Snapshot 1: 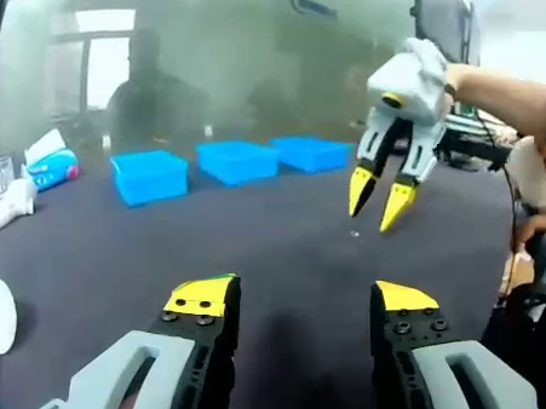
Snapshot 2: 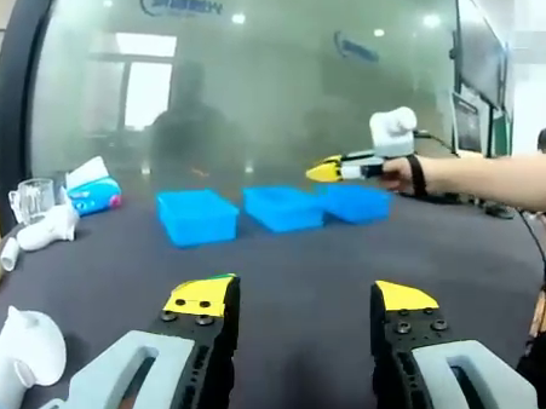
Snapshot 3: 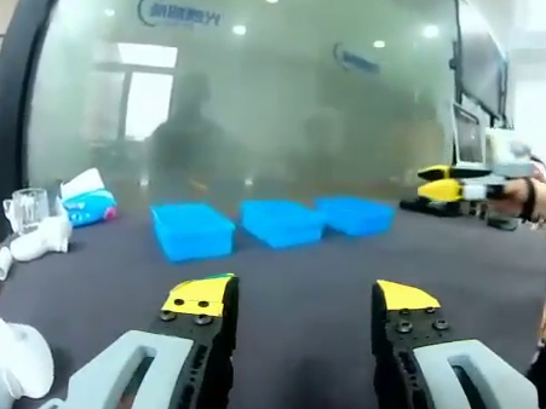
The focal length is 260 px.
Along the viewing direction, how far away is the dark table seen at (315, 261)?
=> about 414 millimeters
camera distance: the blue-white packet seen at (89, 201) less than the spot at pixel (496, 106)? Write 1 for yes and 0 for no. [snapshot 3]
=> 1
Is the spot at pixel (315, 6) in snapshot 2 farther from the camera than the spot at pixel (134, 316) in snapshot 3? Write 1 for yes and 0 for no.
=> 1
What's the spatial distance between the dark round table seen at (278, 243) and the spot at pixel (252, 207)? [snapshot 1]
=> about 110 millimeters
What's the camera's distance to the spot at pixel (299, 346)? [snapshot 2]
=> about 205 millimeters
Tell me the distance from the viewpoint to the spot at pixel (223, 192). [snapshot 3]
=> about 694 millimeters
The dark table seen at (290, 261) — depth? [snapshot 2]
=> about 371 millimeters
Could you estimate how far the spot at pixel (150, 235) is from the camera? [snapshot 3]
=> about 478 millimeters
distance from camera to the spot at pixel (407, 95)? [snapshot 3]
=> about 943 millimeters
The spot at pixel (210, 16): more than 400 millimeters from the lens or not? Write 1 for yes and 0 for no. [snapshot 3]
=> 1
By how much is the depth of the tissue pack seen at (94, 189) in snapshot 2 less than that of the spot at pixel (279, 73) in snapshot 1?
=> 289 millimeters
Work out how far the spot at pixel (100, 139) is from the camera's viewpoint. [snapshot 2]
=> about 520 millimeters
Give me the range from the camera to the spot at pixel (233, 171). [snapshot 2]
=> about 707 millimeters
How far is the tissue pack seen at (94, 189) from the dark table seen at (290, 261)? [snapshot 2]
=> about 436 millimeters
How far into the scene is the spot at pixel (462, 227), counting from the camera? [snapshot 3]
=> about 589 millimeters
